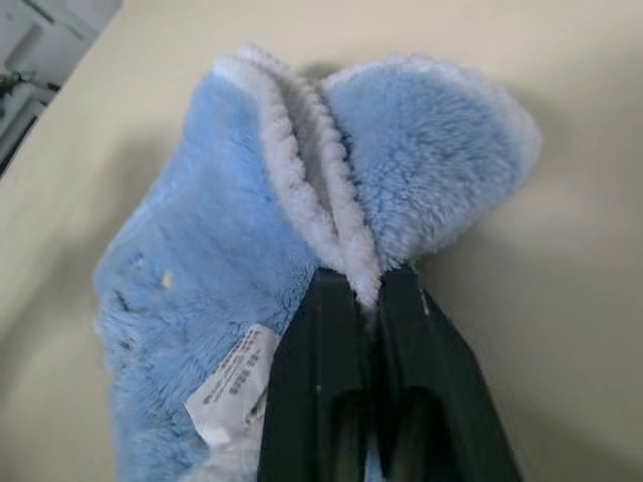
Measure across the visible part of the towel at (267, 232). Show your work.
True size ~ 12.9 cm
Opposite edges: (112, 405), (426, 57)
Size in pixels = sqrt((426 - 112)**2 + (405 - 57)**2) = 469 px
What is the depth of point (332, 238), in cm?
8.2
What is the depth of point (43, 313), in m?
0.278
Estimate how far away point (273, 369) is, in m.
0.065
